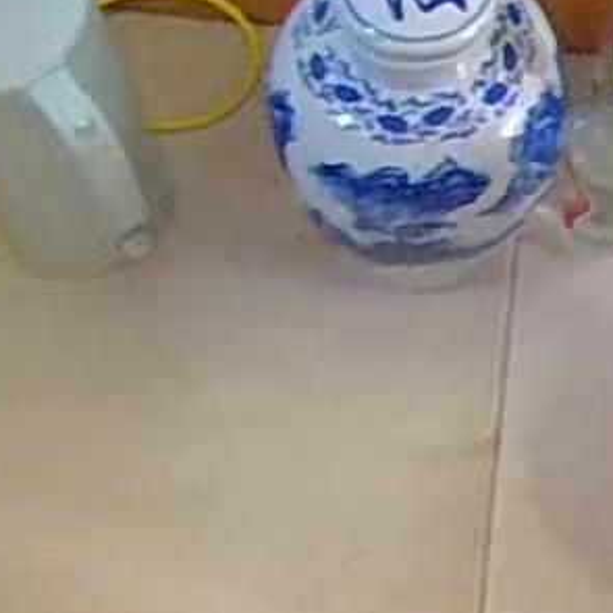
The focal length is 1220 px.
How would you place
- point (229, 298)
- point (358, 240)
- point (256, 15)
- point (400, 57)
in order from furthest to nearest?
point (256, 15) → point (229, 298) → point (358, 240) → point (400, 57)

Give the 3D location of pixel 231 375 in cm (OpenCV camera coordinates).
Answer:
(-5.5, 5.1, 92.9)

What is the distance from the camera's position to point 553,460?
905 millimetres

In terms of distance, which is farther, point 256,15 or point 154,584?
point 256,15

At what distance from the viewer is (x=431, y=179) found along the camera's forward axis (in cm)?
80.1

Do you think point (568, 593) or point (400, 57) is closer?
point (400, 57)

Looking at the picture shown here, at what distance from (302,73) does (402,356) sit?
24.4 cm

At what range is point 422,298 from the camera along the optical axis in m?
0.953

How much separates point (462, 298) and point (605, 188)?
15.7 cm

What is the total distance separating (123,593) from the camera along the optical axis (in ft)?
2.914

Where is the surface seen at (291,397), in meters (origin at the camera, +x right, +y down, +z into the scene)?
(-0.010, 0.069, 0.927)

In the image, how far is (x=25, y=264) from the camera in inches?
39.90

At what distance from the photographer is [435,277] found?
953 mm

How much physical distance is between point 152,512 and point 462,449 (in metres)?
0.231

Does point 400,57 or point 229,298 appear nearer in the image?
point 400,57

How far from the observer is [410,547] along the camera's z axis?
886 mm

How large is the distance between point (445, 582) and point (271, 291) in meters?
0.257

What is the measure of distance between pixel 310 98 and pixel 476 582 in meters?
0.363

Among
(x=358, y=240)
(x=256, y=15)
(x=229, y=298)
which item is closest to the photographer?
(x=358, y=240)

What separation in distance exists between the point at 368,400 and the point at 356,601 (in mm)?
149

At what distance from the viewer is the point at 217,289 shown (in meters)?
0.948

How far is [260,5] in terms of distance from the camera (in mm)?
1049

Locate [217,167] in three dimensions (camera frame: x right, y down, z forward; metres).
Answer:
(-0.076, -0.121, 1.068)
